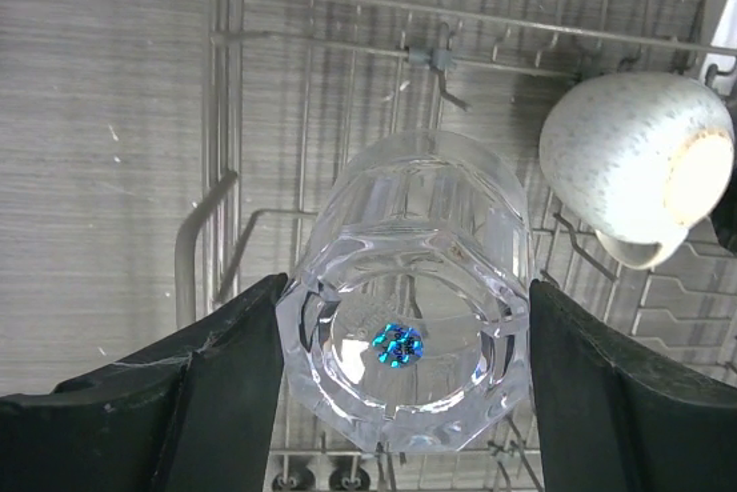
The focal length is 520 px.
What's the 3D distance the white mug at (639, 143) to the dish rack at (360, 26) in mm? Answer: 188 millimeters
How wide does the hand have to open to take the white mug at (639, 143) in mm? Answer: 101 millimeters
